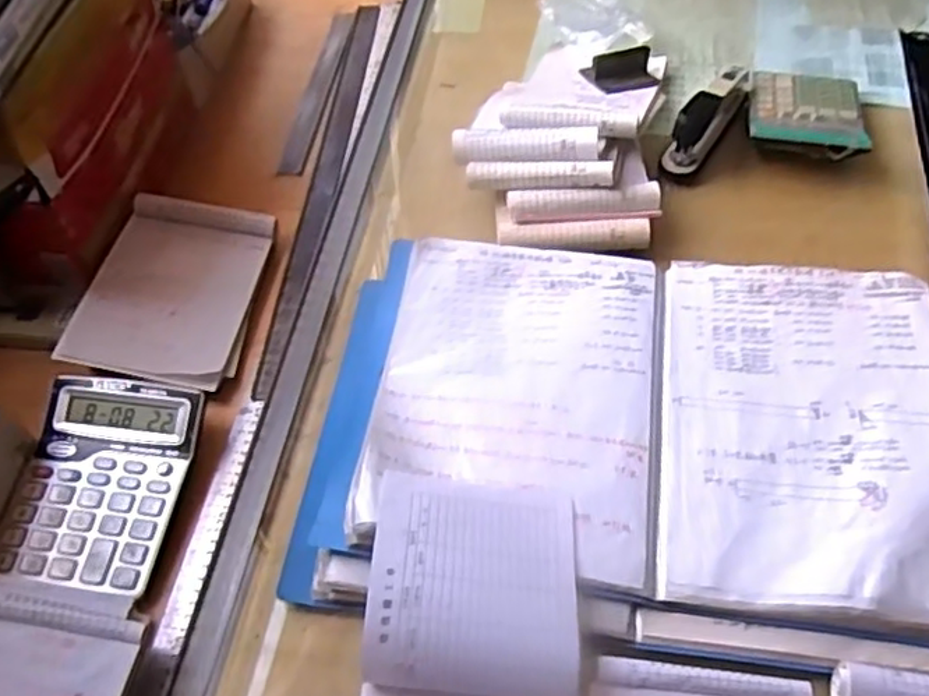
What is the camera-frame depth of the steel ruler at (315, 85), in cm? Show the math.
Edge pixels: (347, 12), (287, 176)
True size across the view ≈ 20.1 cm
Size in the image = √((347 − 287)² + (176 − 12)²) = 175 px
Focal length ≈ 790 px
Depth = focal length × true size / size in the image = 790 × 20.1 / 175 = 90.7 cm
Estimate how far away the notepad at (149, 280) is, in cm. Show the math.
Edge pixels: (191, 201), (139, 378)
True size across the view ≈ 16.5 cm
Size in the image = √((191 − 139)² + (378 − 201)²) = 184 px
Depth = focal length × true size / size in the image = 790 × 16.5 / 184 = 70.8 cm
